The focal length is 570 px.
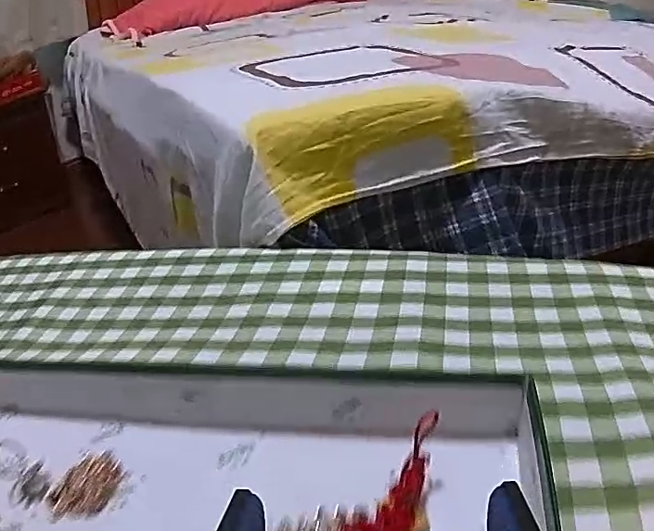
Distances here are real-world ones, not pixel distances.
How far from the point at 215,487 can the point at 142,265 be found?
276mm

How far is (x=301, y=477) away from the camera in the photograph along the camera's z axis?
228 millimetres

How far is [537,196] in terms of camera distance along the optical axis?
591mm

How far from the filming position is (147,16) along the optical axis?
186.6cm

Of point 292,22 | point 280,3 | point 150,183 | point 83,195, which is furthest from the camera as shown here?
point 83,195

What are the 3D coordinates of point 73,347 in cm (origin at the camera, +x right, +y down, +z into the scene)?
(-17.6, 5.1, 36.3)

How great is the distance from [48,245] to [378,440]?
182.9 centimetres

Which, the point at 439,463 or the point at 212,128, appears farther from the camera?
the point at 212,128

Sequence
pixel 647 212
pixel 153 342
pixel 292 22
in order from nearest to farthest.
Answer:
pixel 153 342 → pixel 647 212 → pixel 292 22

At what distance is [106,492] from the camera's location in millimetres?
230

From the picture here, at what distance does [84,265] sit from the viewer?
478 millimetres

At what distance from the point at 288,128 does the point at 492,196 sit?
0.711 ft

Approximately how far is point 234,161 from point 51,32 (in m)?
2.049

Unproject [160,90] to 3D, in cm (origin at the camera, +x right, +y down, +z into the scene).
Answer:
(-21.3, -22.9, 68.7)

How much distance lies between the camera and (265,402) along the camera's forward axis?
0.249 meters

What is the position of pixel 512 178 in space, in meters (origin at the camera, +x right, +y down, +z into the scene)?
(0.189, -0.094, 0.564)

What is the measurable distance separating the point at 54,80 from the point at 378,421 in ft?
7.714

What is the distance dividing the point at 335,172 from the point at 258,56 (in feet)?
1.320

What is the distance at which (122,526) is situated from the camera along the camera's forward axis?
0.698ft

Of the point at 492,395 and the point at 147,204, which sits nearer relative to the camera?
the point at 492,395

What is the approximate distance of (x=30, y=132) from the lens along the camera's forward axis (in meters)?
1.885

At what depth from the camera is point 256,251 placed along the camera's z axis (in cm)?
45.8

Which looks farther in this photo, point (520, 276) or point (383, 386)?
point (520, 276)
